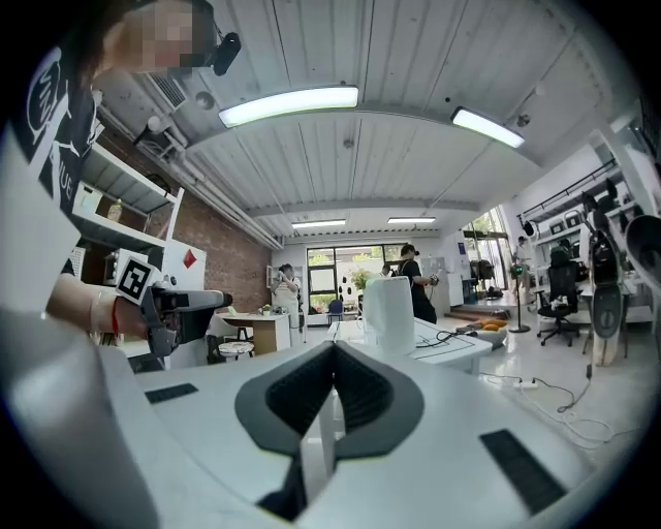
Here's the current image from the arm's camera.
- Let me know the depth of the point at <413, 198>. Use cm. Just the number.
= 307.1
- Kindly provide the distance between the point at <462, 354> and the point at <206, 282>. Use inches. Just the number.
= 120.2
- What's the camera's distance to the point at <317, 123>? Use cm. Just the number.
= 145.5
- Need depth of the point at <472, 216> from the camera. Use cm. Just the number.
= 328.6
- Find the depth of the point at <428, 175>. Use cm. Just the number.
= 229.3
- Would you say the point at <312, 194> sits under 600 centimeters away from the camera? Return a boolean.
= True
